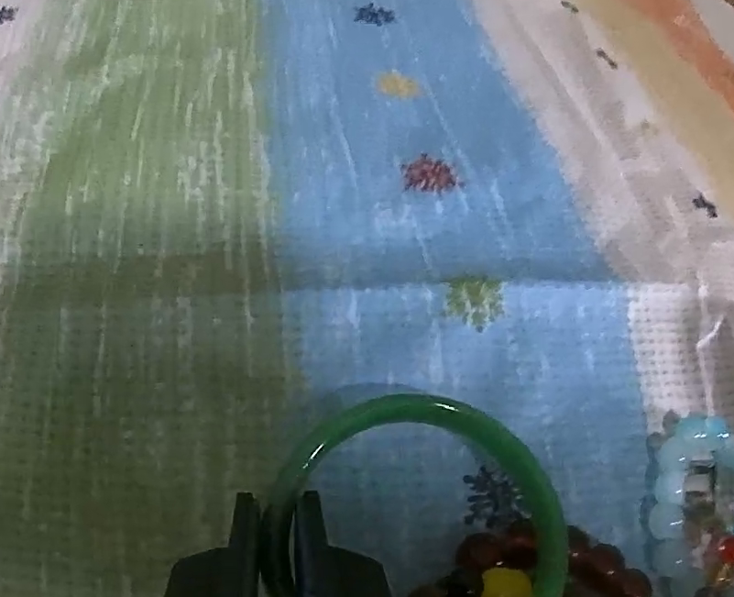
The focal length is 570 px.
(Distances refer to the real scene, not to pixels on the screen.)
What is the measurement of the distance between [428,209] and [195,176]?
0.079 meters

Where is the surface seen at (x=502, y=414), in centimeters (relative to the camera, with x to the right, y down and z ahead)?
(3.9, 3.2, 15.5)

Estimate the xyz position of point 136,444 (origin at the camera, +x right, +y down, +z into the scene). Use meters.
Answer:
(-0.058, 0.036, 0.130)

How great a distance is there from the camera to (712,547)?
14.0 cm

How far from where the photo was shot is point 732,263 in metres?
0.217

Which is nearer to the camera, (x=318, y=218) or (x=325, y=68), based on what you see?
(x=318, y=218)

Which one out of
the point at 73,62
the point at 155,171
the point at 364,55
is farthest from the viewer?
the point at 364,55

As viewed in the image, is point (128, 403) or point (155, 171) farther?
point (155, 171)

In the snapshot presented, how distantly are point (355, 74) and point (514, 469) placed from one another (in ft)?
0.569

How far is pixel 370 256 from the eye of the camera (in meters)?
0.176

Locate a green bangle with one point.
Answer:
(449, 412)

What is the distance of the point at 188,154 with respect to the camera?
18.6 cm

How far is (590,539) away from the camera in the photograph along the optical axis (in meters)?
0.139

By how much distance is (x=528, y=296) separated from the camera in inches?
6.99

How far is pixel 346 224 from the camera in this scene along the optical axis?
18.1 centimetres

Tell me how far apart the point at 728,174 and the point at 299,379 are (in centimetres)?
26.9

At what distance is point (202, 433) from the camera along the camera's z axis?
13.6 centimetres

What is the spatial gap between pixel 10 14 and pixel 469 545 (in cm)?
30.5
